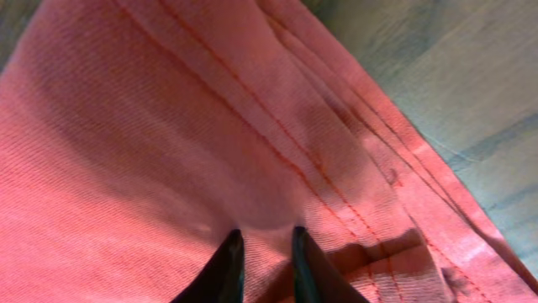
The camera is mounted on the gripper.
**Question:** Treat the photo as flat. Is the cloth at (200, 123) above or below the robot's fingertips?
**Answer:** Above

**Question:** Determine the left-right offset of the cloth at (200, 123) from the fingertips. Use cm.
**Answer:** Left: 1.8 centimetres

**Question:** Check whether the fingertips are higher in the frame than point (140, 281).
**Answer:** Yes

